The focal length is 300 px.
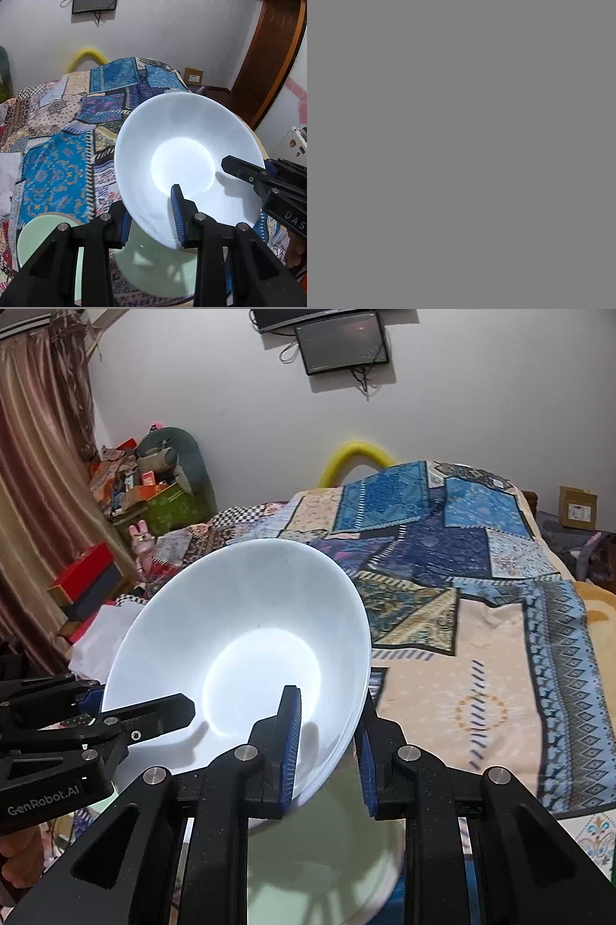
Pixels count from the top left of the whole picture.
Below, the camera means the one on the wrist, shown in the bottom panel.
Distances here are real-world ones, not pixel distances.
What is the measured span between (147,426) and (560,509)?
7.954 feet

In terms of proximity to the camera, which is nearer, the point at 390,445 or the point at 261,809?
the point at 261,809

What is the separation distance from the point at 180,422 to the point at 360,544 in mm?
1605

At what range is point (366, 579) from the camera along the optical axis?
0.46 meters

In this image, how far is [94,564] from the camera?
3.048ft

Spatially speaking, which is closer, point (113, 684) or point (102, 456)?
point (113, 684)

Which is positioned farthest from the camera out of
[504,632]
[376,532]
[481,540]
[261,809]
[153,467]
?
[153,467]

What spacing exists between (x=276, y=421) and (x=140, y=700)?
5.317ft

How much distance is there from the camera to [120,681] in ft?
0.47

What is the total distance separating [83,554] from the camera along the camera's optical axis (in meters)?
0.95

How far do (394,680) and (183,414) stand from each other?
1892mm

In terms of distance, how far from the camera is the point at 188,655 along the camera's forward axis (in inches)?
6.82

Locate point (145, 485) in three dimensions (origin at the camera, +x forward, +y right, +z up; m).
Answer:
(1.407, -0.935, 0.756)

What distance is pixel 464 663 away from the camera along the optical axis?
0.970ft

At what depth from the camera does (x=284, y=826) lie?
8.29 inches

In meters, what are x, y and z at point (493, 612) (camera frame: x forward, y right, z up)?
(0.319, 0.227, 0.008)

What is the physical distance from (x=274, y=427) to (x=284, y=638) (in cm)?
160.1

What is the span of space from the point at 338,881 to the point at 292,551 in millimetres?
236

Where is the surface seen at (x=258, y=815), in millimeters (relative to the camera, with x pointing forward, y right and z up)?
(65, -14, -52)

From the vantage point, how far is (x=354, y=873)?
16.0 centimetres

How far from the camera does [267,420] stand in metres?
1.35

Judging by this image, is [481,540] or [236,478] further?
[236,478]

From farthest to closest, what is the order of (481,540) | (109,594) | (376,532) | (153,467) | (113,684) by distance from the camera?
(153,467)
(109,594)
(376,532)
(481,540)
(113,684)
